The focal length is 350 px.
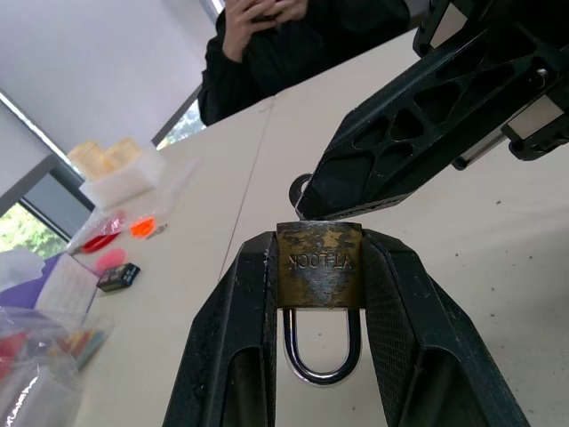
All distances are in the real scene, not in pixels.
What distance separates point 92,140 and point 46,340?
1.296ft

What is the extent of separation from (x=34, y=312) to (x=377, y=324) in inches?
13.20

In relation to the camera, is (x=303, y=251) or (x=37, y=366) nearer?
(x=303, y=251)

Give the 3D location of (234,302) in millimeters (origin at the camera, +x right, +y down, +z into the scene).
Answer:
(-9, 16, 65)

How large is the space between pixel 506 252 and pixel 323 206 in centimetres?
16.0

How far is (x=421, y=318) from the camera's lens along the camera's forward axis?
62 millimetres

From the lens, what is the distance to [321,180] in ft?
0.34

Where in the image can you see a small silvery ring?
[299, 189]

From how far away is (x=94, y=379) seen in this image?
11.52 inches

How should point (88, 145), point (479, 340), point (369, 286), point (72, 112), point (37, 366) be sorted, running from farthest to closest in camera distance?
point (72, 112), point (88, 145), point (37, 366), point (369, 286), point (479, 340)

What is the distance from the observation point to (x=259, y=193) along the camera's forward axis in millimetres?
407

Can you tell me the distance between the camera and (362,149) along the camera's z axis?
96 mm

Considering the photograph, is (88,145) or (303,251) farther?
(88,145)

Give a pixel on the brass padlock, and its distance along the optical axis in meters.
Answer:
(319, 263), 0.094 meters

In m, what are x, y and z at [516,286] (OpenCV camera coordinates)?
(0.127, 0.040, 0.191)

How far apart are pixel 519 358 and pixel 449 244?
0.265ft

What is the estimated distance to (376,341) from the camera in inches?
3.15

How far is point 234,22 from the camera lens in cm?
68.0

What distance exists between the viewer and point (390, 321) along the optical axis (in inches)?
2.71
